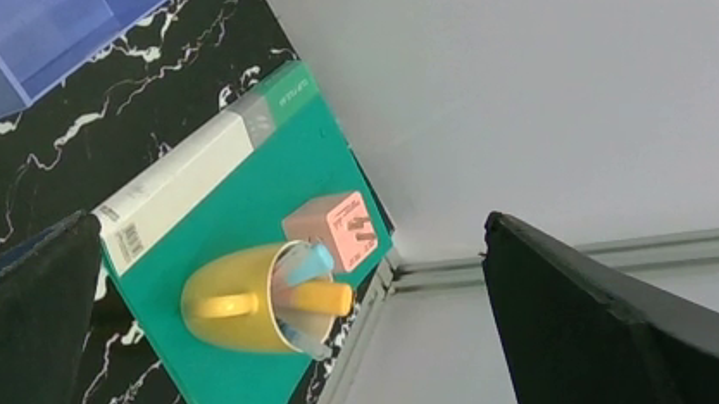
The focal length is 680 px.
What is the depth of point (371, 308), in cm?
78.3
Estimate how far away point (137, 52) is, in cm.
55.8
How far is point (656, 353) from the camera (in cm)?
7.8
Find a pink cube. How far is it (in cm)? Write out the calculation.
Location: (335, 221)
Edges: (315, 198), (351, 269)
Apparent span = √((351 - 315)² + (269 - 198)²) = 80 px
Actual span ≈ 7.6 cm
Distance from the camera = focal length · actual span / apparent span = 680 · 7.6 / 80 = 64.6 cm
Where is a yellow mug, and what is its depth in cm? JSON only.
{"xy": [228, 294], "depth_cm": 48.5}
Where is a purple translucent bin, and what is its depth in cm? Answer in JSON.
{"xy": [21, 49], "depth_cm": 46.8}
